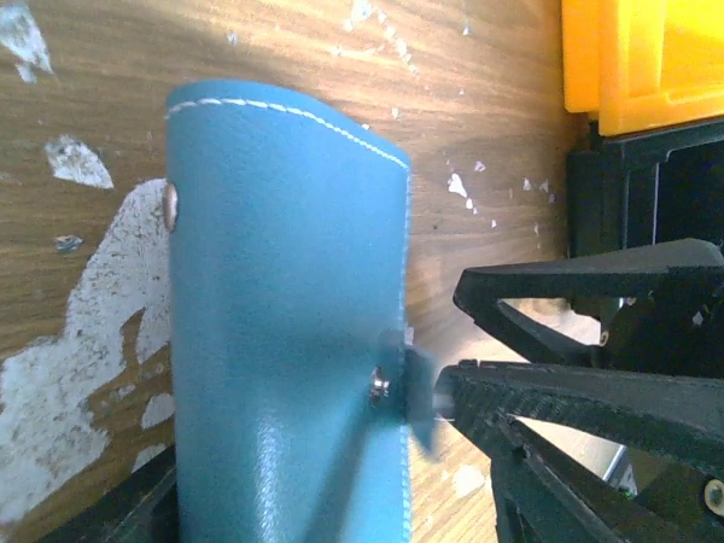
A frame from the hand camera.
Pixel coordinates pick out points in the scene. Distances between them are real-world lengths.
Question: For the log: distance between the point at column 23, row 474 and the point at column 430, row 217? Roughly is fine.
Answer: It comes to 13cm.

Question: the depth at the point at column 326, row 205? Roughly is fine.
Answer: About 8cm from the camera.

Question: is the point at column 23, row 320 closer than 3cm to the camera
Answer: No

